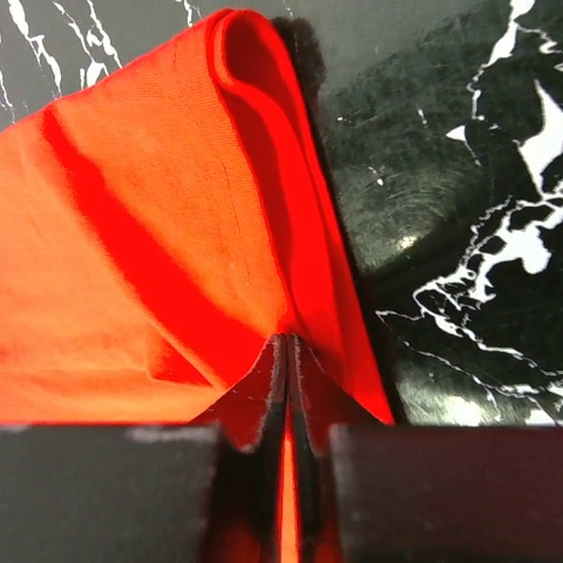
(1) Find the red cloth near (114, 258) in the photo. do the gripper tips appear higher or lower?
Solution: lower
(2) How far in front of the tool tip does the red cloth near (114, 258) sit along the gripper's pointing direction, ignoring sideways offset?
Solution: 39 millimetres
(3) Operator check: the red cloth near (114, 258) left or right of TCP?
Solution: left
